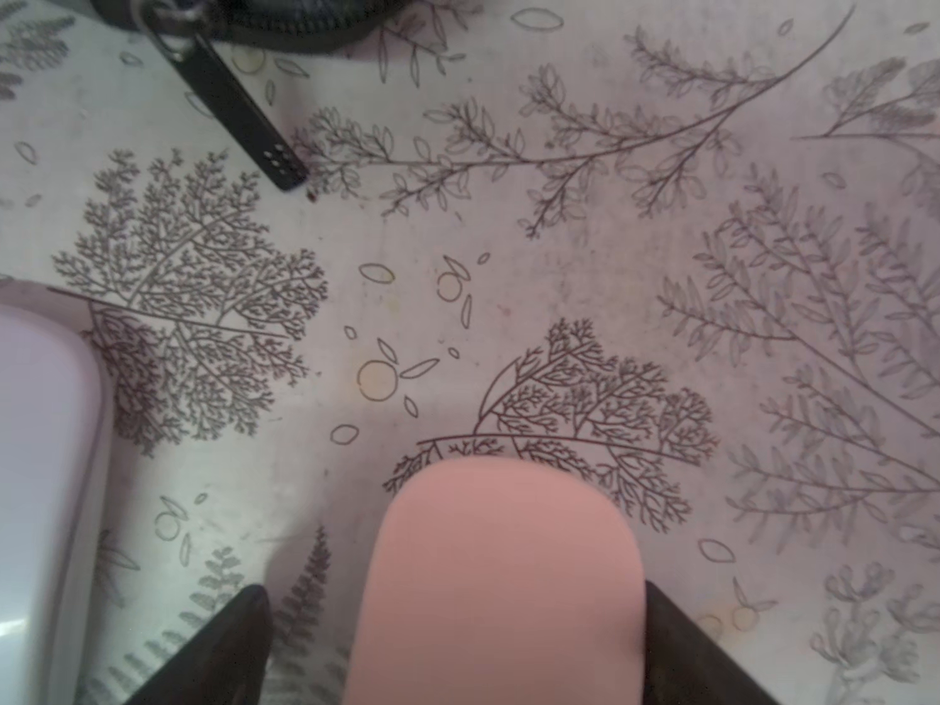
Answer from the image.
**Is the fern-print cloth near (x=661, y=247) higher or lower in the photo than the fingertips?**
higher

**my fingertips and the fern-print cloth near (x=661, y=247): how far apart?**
9.2cm

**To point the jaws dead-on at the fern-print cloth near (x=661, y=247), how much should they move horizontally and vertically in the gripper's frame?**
4.9cm to the right and 6.8cm up

